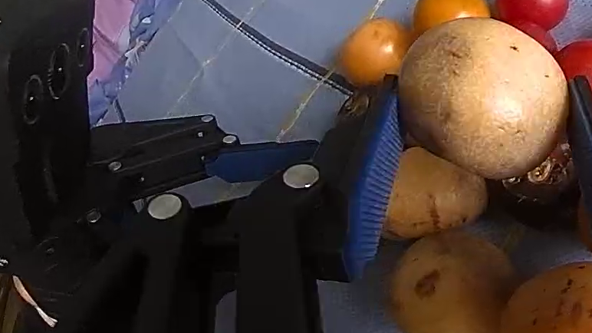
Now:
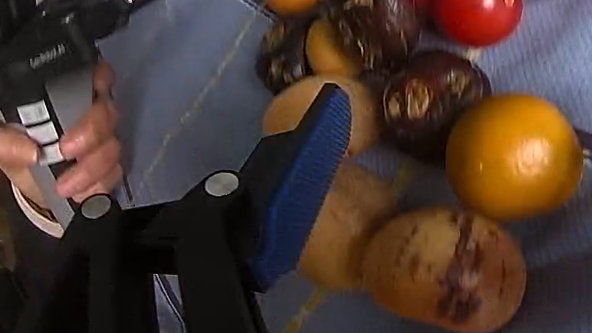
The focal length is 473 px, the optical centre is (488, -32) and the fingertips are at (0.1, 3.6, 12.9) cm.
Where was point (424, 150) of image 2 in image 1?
[544, 215]
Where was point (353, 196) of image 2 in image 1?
[480, 261]
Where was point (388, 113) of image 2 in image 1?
[506, 179]
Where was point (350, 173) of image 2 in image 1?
[471, 239]
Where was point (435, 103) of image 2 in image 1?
[558, 168]
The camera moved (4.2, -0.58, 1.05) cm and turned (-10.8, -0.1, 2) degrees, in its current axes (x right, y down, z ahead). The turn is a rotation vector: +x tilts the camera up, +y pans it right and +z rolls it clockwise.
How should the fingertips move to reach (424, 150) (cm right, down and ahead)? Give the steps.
In image 1: (544, 215)
Lens distortion: too large to triangulate
Depth ~ 14.3 cm
Right of the camera ~ -2.1 cm
Down from the camera ~ 5.8 cm
From the fingertips = (right, down, depth) - fingertips = (-2.1, 5.8, 14.3) - (0.1, 3.6, 12.9) = (-2.2, 2.2, 1.4) cm
If I closed now, would that point be between the fingertips? no
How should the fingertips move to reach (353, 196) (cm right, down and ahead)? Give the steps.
In image 1: (480, 261)
Lens distortion: too large to triangulate
Depth ~ 12.9 cm
Right of the camera ~ -4.2 cm
Down from the camera ~ 7.0 cm
From the fingertips = (right, down, depth) - fingertips = (-4.2, 7.0, 12.9) - (0.1, 3.6, 12.9) = (-4.3, 3.4, 0.0) cm
If I closed now, would that point be between the fingertips? no
